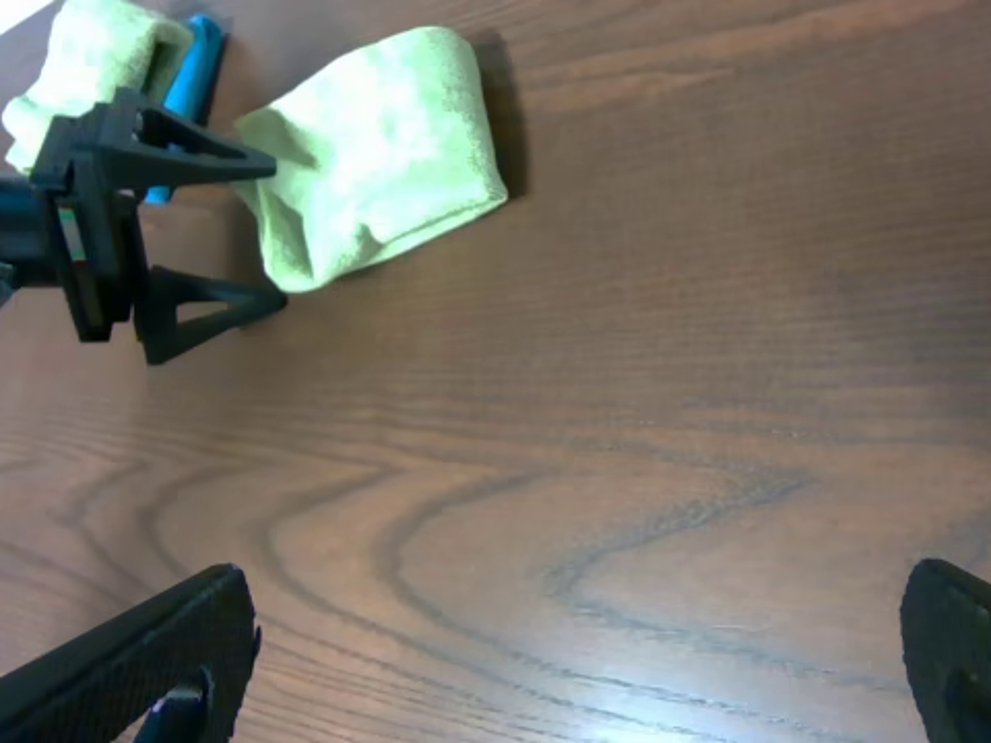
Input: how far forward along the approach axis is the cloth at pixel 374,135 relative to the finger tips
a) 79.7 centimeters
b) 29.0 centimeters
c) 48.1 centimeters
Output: b)
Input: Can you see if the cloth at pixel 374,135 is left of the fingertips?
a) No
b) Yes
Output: b)
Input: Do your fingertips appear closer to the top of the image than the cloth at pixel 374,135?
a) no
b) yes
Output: a)
